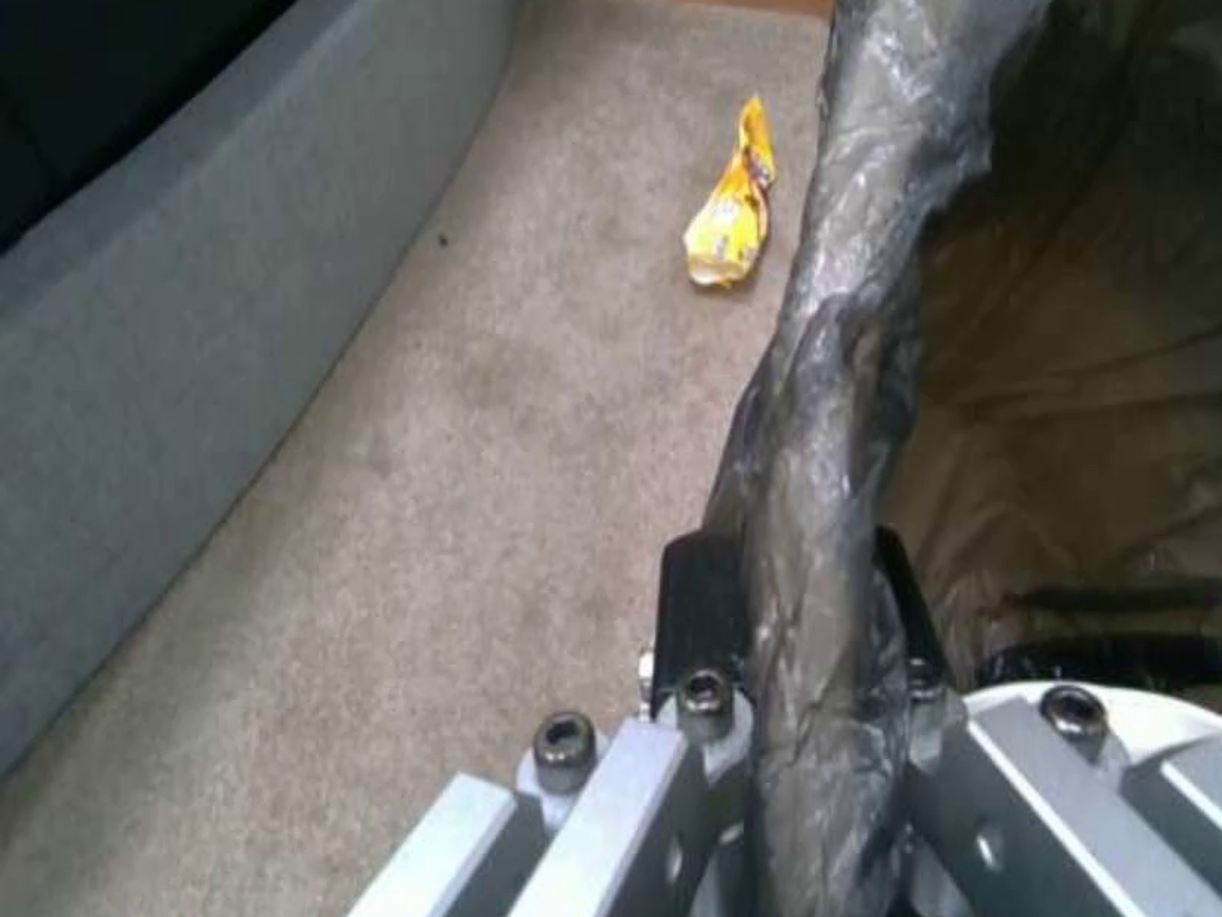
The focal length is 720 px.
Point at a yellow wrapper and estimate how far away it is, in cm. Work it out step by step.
Pixel: (725, 234)
Endpoints: (702, 284), (770, 139)
Span in the image = √((770 − 702)² + (284 − 139)²) = 160 px
Real span ≈ 16.1 cm
Depth = focal length × real span / span in the image = 720 × 16.1 / 160 = 72.5 cm
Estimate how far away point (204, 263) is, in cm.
47.2
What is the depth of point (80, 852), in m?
0.433
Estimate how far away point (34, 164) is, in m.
0.380
